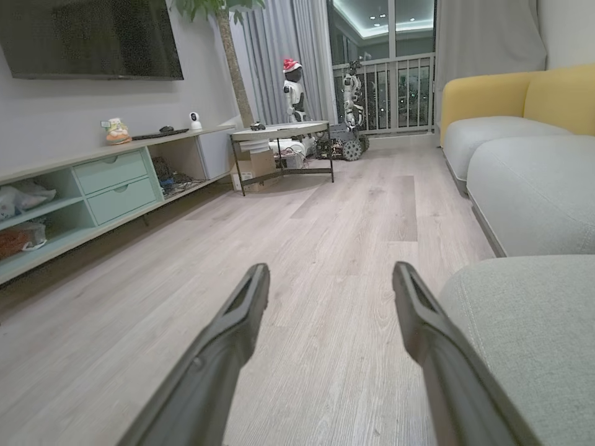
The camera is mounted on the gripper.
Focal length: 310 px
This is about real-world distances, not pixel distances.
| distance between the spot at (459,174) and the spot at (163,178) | 6 ft |
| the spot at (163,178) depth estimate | 7 ft |
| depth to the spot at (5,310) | 4 ft |
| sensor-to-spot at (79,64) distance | 6 ft |
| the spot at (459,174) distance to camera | 6 ft |
